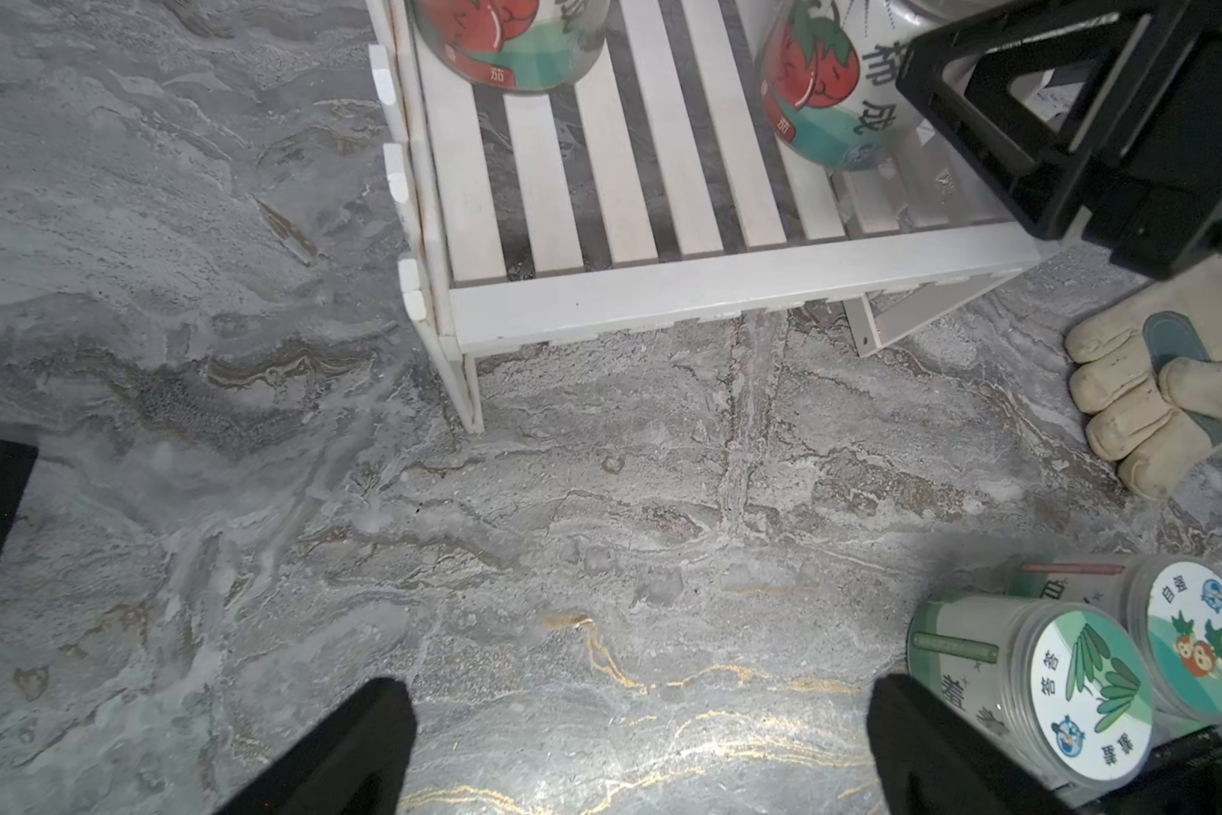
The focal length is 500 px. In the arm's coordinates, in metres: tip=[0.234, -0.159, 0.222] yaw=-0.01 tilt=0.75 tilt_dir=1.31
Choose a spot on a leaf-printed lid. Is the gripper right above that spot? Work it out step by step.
Leaf-printed lid: pixel (1090, 689)
Spot straight below the gripper: (563, 610)
Error right in the image ≈ 0.266 m
Error up in the image ≈ -0.037 m
Image right, in the arm's axes = (cos(yaw), sin(yaw)) = (cos(-0.01), sin(-0.01)) = (1.000, -0.010)
Image up, in the arm's axes = (-sin(yaw), cos(yaw)) = (0.010, 1.000)
Move = error right × image right + error up × image up = 0.266 × (1.000, -0.010) + (-0.037) × (0.010, 1.000) = (0.266, -0.040) m
Goal = tip + move = (0.234, -0.159) + (0.266, -0.040) = (0.500, -0.199) m
Length of the move = √(0.266² + (-0.040)²) = 0.269 m
Lined up (within 0.02 m)? 0.269 ≥ 0.02, so no
